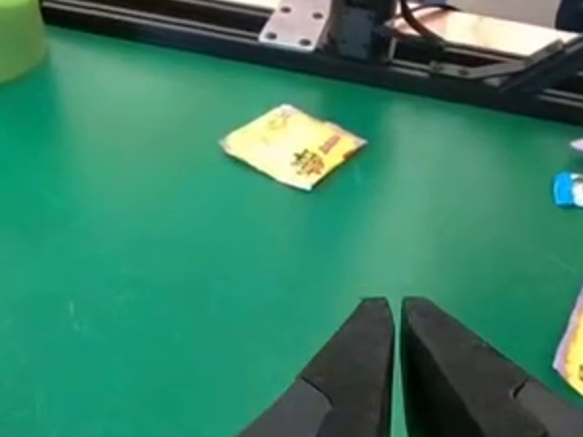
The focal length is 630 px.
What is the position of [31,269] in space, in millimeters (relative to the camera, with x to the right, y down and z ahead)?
(-147, 29, 370)

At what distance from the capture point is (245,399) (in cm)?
31.4

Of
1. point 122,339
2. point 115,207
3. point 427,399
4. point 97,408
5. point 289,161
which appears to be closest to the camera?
point 427,399

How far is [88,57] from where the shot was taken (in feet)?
1.768

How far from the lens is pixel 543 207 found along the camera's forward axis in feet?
1.407

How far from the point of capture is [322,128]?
1.553 feet

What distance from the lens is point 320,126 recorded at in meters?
0.476

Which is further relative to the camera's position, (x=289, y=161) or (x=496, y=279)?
(x=289, y=161)

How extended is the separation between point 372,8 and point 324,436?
0.481 meters

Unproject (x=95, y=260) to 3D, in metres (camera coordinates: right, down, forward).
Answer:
(-0.113, 0.024, 0.377)

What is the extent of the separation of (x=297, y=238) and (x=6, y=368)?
0.174 metres

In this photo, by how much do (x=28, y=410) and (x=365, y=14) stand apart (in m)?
0.369

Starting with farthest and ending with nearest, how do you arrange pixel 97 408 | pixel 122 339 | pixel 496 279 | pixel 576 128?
pixel 576 128
pixel 496 279
pixel 122 339
pixel 97 408

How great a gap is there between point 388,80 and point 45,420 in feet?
1.197

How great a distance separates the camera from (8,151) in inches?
17.53

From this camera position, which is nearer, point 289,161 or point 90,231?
point 90,231

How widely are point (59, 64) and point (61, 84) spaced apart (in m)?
0.030

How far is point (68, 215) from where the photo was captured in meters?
0.403

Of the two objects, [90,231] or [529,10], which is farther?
[529,10]

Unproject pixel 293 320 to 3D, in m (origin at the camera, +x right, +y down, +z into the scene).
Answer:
(0.002, 0.056, 0.350)

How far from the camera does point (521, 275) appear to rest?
0.382 metres

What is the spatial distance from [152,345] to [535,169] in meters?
0.304

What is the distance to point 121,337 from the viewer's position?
339 millimetres
